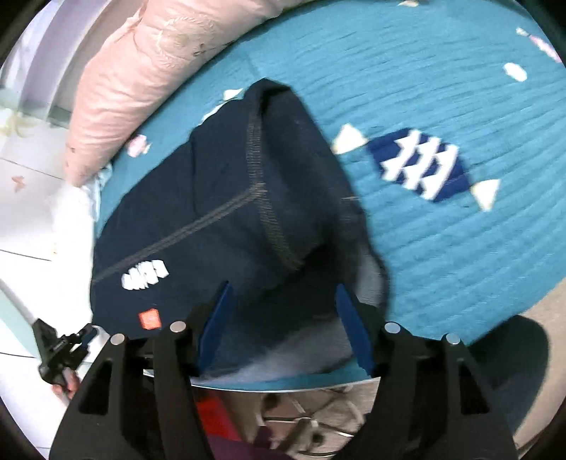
Give the depth of the point at (337, 372) relative to the camera. Measure in centimetres. Answer: Approx. 17.5 cm.
Estimate, in the real 3D scene, the distance from the point at (171, 360) to the point at (264, 58). Measure in centimetres. Answer: Approx. 42.0 cm.
Which is nearer to us in this shot, the point at (301, 64) or the point at (171, 360)? Answer: The point at (171, 360).
